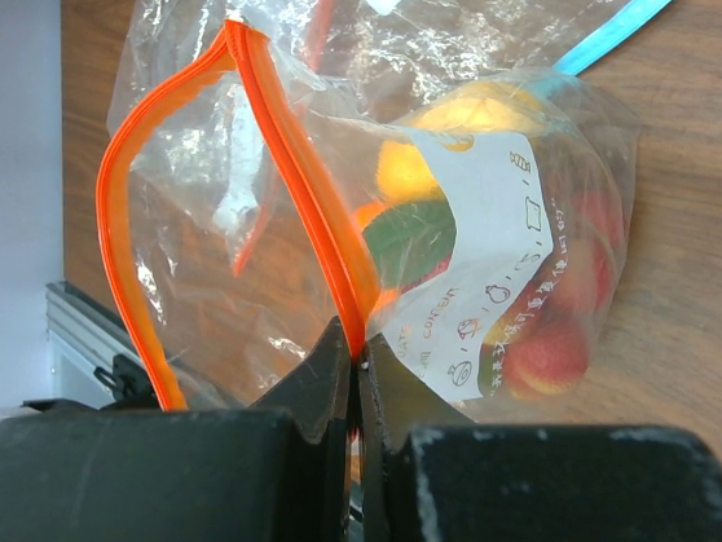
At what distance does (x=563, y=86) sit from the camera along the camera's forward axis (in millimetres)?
274

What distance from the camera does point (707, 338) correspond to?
285 mm

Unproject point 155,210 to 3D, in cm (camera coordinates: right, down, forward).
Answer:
(-21.8, -6.5, 53.8)

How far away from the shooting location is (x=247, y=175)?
0.447m

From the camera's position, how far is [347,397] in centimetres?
8.7

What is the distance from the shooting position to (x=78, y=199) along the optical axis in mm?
671

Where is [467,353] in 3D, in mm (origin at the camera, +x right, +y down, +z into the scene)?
(38, 29, 181)

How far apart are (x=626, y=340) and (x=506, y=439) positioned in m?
0.319

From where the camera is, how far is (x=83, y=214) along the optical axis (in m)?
0.669

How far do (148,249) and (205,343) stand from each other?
126 mm

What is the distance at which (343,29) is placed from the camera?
32.7cm

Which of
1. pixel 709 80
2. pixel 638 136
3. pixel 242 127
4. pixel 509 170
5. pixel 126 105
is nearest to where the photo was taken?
pixel 509 170

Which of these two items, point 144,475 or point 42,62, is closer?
point 144,475

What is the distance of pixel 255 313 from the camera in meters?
0.502

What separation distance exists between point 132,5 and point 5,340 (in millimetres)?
515

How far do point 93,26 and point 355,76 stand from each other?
0.420m

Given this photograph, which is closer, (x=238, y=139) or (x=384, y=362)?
(x=384, y=362)

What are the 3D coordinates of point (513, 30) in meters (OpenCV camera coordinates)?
(0.088, -0.140, 0.293)

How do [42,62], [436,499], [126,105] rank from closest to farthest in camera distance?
1. [436,499]
2. [126,105]
3. [42,62]

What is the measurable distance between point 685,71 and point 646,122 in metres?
0.030

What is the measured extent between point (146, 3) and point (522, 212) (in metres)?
0.468

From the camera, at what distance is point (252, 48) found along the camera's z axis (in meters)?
0.122

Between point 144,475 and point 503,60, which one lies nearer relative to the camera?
point 144,475
